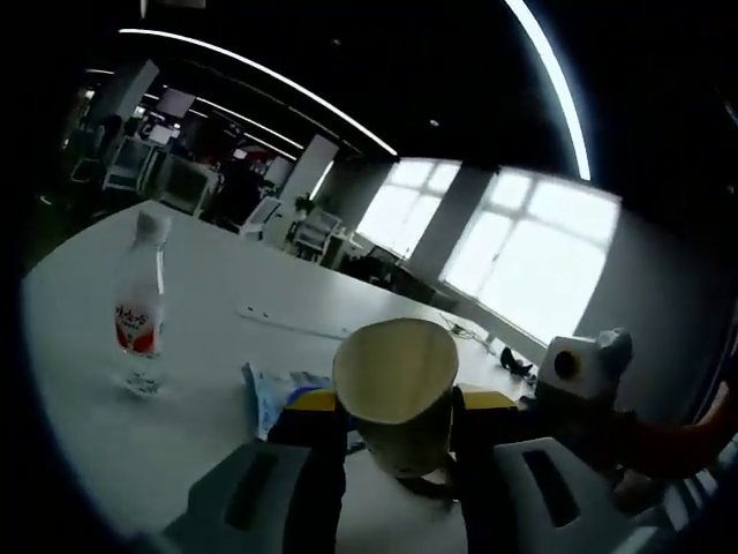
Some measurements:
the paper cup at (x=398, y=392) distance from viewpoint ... 3.5 in
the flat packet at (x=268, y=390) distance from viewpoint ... 9.7 in
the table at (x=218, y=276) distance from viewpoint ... 17.6 in
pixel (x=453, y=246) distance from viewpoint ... 116.8 in
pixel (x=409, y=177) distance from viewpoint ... 158.9 in
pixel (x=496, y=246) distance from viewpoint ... 102.7 in
